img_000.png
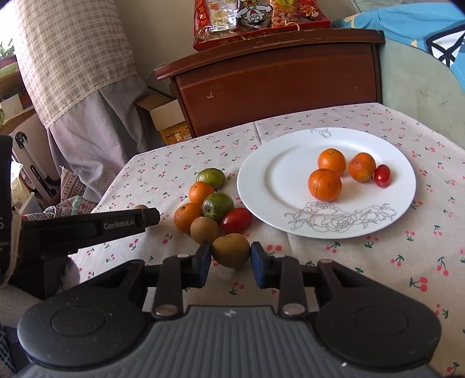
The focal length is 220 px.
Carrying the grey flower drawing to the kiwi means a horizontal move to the left in the frame.
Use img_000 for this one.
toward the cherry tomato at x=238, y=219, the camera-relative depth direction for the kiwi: farther
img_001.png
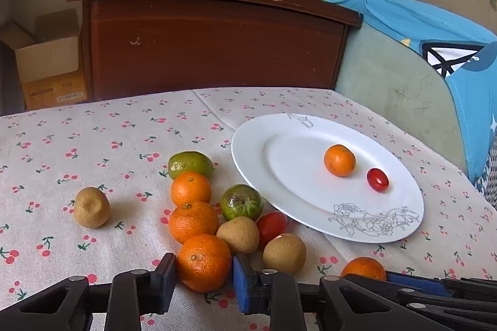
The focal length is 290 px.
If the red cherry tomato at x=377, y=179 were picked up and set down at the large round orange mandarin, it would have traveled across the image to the left.
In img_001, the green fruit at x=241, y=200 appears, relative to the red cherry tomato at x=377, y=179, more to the left.
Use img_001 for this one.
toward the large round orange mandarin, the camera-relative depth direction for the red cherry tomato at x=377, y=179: closer
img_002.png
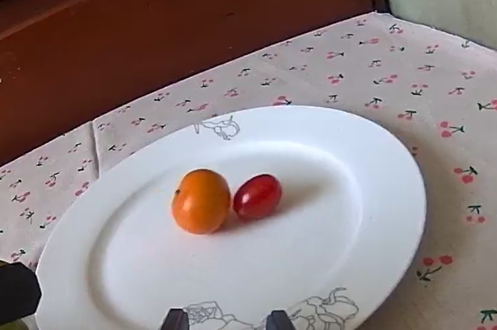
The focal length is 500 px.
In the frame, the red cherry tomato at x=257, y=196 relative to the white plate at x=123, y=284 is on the right.
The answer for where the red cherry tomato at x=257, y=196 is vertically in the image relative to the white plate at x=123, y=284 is up.
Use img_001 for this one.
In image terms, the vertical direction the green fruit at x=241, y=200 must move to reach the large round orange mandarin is down.
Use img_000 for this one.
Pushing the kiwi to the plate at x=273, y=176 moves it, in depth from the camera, farther
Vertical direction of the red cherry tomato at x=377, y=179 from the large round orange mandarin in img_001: up
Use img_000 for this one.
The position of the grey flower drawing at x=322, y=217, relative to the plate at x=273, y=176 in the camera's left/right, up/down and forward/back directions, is 28mm right, 41mm down and 74mm back.
